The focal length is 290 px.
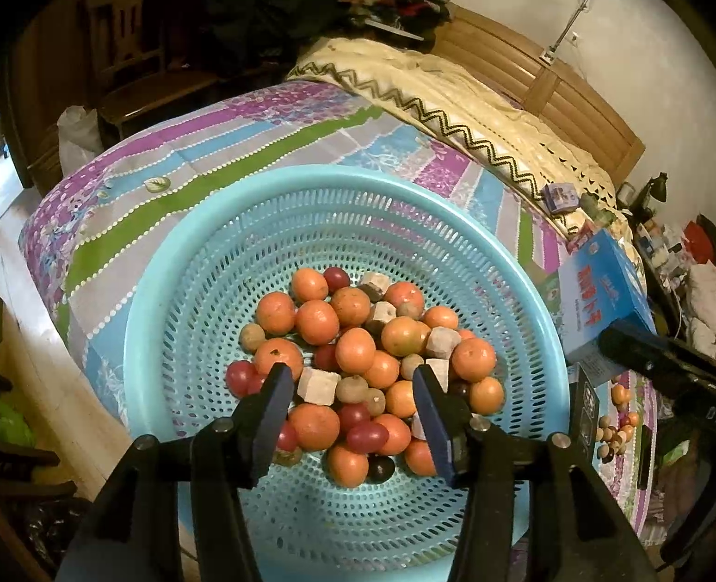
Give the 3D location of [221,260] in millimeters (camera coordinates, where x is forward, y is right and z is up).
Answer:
(206, -108, 24)

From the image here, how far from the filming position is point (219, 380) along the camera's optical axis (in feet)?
0.67

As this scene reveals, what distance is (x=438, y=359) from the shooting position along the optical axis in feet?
0.80

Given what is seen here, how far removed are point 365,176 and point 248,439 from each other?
0.25m

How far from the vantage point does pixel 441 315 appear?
296 mm

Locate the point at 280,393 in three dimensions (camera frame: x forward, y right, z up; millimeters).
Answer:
(99, -29, -38)

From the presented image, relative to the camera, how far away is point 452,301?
31.6 centimetres

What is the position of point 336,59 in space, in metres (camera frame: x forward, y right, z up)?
(0.666, -0.065, 0.718)

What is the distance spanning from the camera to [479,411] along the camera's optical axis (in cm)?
23.7

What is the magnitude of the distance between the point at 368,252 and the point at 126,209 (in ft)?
1.02

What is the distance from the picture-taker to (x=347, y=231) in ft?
0.96

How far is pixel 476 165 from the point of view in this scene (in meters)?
0.64

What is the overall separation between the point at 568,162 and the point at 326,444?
1392 millimetres

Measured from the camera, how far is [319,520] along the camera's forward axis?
156mm

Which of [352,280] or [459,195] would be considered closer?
[352,280]

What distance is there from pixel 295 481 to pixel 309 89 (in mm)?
826

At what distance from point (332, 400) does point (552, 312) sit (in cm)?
29.6

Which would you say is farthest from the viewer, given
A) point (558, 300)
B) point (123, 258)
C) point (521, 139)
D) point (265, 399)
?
point (521, 139)

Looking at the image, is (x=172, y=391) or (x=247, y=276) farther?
(x=247, y=276)

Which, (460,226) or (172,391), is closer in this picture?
(172,391)

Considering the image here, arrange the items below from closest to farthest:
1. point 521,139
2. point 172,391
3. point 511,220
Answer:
point 172,391 → point 511,220 → point 521,139

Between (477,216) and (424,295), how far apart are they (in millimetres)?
275

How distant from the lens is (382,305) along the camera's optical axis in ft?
0.93
